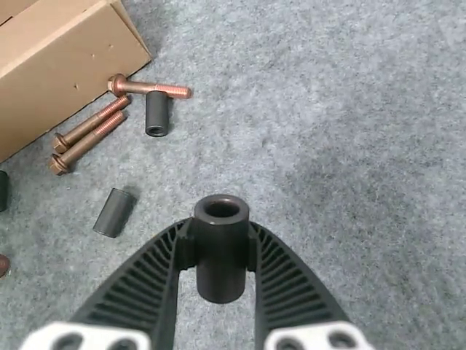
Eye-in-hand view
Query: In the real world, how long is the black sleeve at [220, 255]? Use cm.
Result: 4.2
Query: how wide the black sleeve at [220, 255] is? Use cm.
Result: 2.7
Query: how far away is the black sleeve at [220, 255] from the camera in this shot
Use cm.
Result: 11.8
